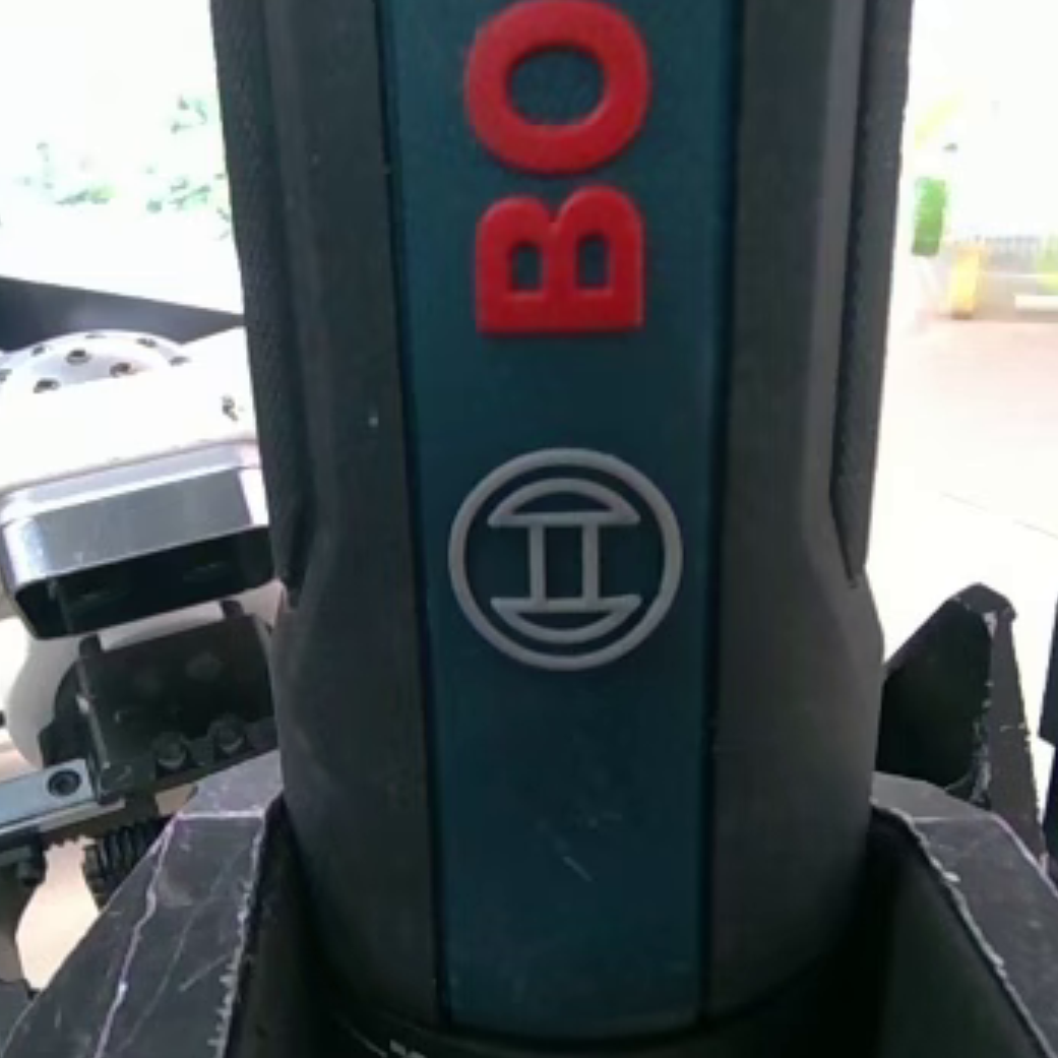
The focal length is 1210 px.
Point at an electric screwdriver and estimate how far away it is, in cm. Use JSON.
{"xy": [568, 175], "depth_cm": 5.7}
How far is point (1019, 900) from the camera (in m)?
0.07
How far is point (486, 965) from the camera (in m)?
0.07
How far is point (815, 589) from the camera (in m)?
0.06
